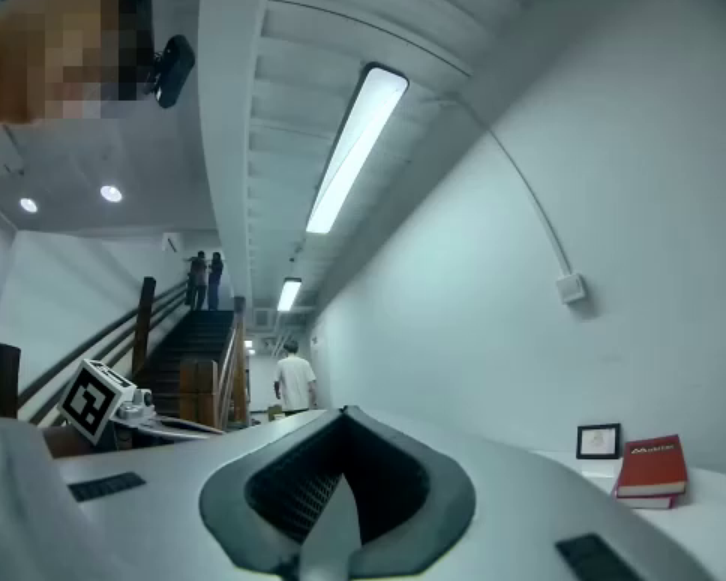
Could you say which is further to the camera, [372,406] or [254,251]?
[254,251]

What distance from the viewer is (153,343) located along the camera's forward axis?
95.49 inches

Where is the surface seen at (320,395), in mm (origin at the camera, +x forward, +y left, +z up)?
(3455, 685, -1731)

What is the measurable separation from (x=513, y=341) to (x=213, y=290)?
523.2cm

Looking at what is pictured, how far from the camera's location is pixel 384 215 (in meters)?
1.906

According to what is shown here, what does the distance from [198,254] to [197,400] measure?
4.684 meters

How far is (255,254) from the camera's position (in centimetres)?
241.8

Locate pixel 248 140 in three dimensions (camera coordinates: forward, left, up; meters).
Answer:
(1.152, 0.690, 0.940)

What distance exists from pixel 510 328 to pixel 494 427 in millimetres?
468

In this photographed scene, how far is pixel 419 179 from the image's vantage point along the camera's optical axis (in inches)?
58.69

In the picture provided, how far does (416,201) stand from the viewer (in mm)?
1519

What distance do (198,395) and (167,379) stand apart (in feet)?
6.829

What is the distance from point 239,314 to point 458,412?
8.960ft

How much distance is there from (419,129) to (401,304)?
1.235 meters

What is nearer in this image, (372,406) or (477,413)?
(477,413)

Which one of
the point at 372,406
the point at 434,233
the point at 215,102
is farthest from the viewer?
the point at 372,406

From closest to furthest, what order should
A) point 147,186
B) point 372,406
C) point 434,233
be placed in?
point 434,233
point 372,406
point 147,186

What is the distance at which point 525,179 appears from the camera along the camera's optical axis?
823 mm

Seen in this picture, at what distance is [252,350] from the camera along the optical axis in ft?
13.806

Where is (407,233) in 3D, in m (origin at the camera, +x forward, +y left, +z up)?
(1.608, -0.322, 0.411)

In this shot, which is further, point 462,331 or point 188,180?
point 188,180

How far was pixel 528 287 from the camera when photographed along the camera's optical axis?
0.831 metres

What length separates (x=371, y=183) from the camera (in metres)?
1.780
